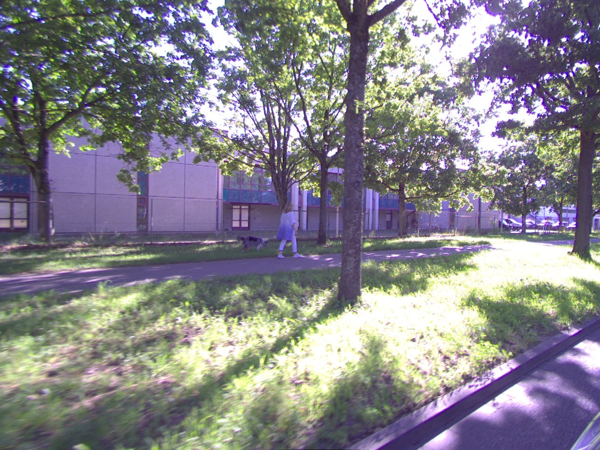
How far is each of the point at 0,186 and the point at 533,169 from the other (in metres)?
43.1

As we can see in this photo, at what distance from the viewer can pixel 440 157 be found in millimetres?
23656

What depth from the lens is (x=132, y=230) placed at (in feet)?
85.2

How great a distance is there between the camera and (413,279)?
316 inches

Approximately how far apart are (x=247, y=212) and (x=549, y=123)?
30510mm

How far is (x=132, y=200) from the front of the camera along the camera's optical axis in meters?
25.9

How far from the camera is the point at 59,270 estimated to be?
8.02m

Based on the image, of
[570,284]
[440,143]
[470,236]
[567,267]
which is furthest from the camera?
[470,236]

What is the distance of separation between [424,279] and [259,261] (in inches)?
168

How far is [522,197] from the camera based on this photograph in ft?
129

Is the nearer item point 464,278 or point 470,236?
point 464,278

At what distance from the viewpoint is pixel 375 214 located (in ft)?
148

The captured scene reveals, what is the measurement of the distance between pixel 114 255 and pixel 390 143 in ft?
42.7

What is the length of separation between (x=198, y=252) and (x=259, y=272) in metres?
3.63

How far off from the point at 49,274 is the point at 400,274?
23.7ft

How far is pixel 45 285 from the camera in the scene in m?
6.57

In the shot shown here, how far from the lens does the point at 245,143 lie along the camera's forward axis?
2275 cm

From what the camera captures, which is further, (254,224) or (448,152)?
(254,224)

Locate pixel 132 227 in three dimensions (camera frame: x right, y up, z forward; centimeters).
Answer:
(-1139, -12, 2592)

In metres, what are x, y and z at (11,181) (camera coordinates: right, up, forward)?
(-19.68, 2.87, 26.46)

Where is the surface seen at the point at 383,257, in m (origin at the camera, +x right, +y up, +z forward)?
(2.60, -0.98, 11.46)

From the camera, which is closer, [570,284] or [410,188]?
[570,284]

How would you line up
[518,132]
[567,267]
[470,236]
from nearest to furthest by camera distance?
[567,267], [518,132], [470,236]
